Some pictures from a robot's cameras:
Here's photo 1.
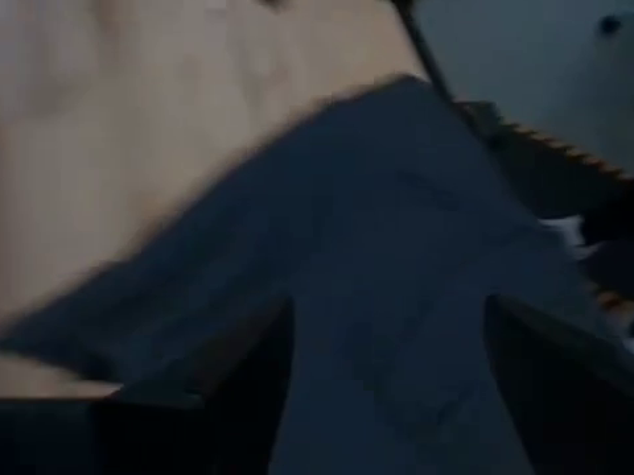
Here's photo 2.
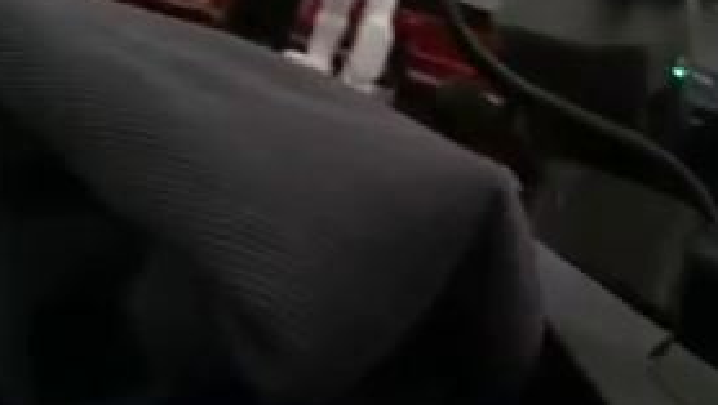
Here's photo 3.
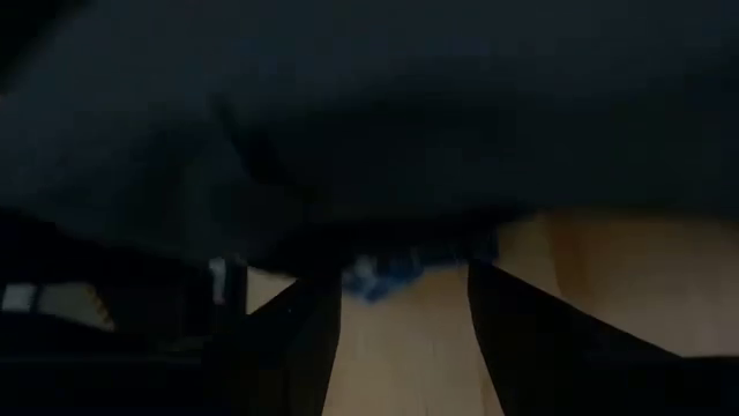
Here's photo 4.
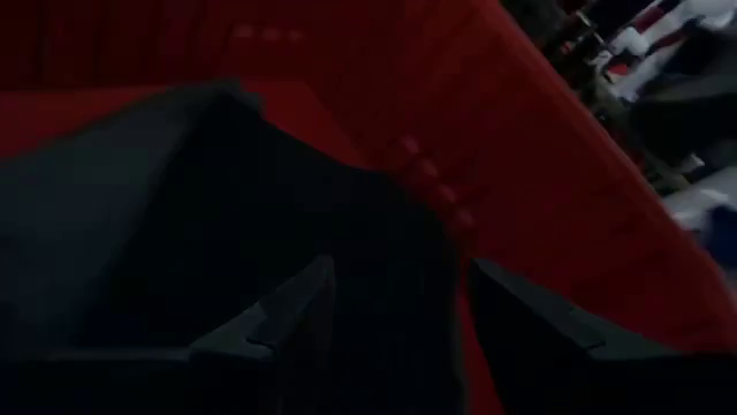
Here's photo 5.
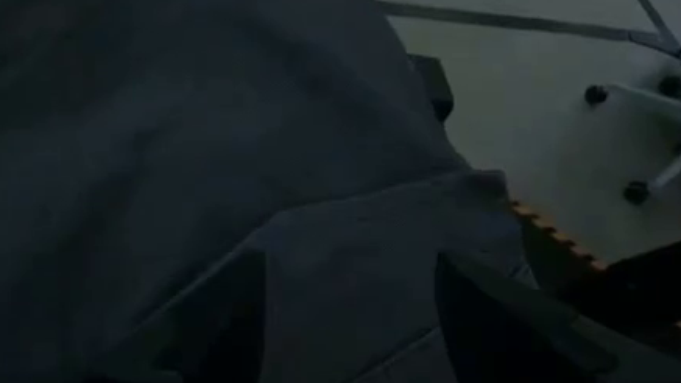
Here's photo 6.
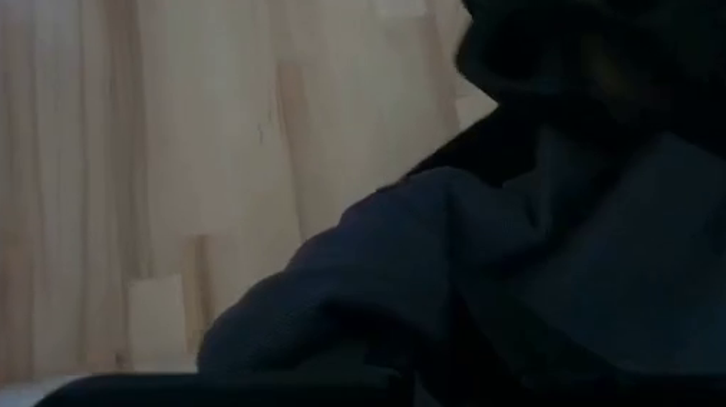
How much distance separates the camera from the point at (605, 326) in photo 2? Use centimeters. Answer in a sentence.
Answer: The distance between the lens and the point at (605, 326) in photo 2 is 7.7 centimeters.
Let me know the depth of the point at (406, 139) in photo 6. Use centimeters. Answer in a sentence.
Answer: The camera is separated from the point at (406, 139) in photo 6 by 37.4 centimeters.
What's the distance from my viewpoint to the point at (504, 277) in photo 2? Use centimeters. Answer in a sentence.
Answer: From the lens, the point at (504, 277) in photo 2 is about 8.0 centimeters away.
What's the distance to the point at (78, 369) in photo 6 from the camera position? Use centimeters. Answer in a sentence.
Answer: Looking through the camera, the point at (78, 369) in photo 6 is about 34.6 centimeters away.
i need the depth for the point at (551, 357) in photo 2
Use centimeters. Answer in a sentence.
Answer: The distance between the lens and the point at (551, 357) in photo 2 is 7.6 centimeters.
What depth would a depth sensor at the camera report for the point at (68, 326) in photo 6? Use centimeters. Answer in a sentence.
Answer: The camera sees the point at (68, 326) in photo 6 at a depth of 35.2 centimeters.
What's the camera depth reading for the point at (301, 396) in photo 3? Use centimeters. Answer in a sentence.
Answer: From where the picture was taken, the point at (301, 396) in photo 3 is about 6.7 centimeters away.
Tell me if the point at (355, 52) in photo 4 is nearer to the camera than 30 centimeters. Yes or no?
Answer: no
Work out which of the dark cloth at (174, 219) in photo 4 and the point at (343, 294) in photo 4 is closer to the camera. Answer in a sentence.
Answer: Looking at the dark cloth at (174, 219) in photo 4 and the point at (343, 294) in photo 4, what sits nearer the lens is the dark cloth at (174, 219) in photo 4.
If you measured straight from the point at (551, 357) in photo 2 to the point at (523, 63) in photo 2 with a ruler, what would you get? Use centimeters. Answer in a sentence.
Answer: The distance separating the point at (551, 357) in photo 2 and the point at (523, 63) in photo 2 is roughly 20.0 centimeters.
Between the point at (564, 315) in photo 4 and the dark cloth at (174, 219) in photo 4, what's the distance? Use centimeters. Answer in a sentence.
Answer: The dark cloth at (174, 219) in photo 4 lies at a distance from the point at (564, 315) in photo 4 of about 18.5 centimeters.
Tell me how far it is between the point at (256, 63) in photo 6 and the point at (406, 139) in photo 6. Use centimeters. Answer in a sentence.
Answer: The direct distance between the point at (256, 63) in photo 6 and the point at (406, 139) in photo 6 works out to 14.0 centimeters.
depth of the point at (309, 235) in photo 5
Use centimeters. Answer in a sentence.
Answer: The point at (309, 235) in photo 5 lies at roughly 16.0 centimeters from the camera.
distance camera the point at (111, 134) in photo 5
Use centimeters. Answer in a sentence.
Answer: From the lens, the point at (111, 134) in photo 5 is about 15.6 centimeters away.
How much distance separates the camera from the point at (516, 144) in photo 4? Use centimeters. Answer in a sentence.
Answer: The camera sees the point at (516, 144) in photo 4 at a depth of 32.8 centimeters.
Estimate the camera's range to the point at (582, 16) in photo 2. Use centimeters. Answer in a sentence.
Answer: The distance between the lens and the point at (582, 16) in photo 2 is 26.7 centimeters.
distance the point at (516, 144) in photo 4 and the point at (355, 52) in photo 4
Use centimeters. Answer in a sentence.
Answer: The real-world distance between the point at (516, 144) in photo 4 and the point at (355, 52) in photo 4 is approximately 18.6 centimeters.
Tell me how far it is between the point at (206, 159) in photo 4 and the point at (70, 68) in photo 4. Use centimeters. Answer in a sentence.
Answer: The distance from the point at (206, 159) in photo 4 to the point at (70, 68) in photo 4 is 11.3 centimeters.
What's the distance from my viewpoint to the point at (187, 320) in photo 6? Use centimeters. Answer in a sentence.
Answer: The distance between the lens and the point at (187, 320) in photo 6 is 35.1 centimeters.
